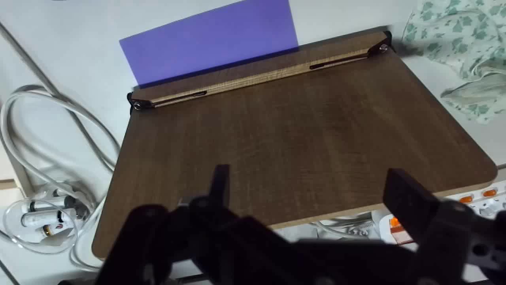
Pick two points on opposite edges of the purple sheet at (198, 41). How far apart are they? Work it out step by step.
Real size ≈ 26.1 cm
Edge pixels: (127, 59), (291, 18)
Apparent size = √((291 − 127)² + (59 − 18)²) = 169 px
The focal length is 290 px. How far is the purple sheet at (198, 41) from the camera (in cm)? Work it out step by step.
Distance from the camera = focal length × real size ÷ apparent size = 290 × 26.1 ÷ 169 = 44.8 cm
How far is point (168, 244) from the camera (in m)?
0.111
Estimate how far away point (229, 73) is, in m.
0.440
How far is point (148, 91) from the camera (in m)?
0.449
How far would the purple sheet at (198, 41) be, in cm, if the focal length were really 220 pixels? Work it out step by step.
Distance from the camera = focal length × real size ÷ apparent size = 220 × 26.1 ÷ 169 = 34.0 cm
